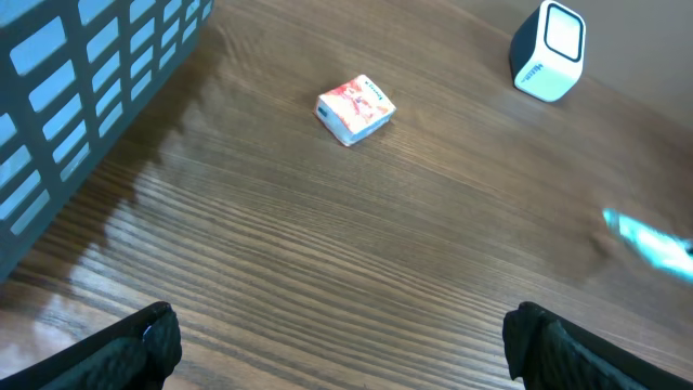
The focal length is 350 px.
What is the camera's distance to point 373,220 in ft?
1.082

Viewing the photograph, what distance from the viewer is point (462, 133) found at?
441mm

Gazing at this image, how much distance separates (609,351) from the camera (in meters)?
0.065

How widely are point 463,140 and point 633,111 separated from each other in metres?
0.483

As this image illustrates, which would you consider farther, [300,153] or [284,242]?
[300,153]

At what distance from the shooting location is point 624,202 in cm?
50.8

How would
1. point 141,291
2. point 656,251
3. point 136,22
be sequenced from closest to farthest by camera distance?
point 136,22, point 141,291, point 656,251

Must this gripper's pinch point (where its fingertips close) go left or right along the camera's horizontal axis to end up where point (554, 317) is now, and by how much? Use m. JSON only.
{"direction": "right", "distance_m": 0.049}

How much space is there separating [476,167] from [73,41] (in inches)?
15.18

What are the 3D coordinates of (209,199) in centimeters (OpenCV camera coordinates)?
(-11.0, 0.3, 28.1)

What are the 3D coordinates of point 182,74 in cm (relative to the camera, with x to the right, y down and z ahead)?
(-15.5, -11.4, 32.8)

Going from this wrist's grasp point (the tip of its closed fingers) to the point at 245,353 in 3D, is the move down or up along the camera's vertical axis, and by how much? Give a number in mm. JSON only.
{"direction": "down", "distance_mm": 74}

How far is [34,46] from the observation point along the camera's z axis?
0.434 feet

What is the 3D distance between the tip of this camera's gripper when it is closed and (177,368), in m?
0.182

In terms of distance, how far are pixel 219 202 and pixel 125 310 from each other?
0.099 meters

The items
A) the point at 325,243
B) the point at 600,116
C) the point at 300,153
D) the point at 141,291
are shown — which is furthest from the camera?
the point at 600,116

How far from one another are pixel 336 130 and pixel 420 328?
0.200 meters

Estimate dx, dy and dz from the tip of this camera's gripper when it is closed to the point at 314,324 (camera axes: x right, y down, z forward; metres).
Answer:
(-0.024, 0.064, 0.171)

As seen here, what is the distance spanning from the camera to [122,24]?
0.182 m

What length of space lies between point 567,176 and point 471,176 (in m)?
0.178

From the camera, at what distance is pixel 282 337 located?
9.96 inches

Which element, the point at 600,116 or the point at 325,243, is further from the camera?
the point at 600,116

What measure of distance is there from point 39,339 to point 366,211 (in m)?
0.246

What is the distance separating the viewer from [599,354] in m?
0.065

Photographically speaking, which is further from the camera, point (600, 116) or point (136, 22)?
point (600, 116)

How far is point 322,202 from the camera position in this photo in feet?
1.046

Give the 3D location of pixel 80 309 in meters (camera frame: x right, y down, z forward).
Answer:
(-0.167, 0.071, 0.217)
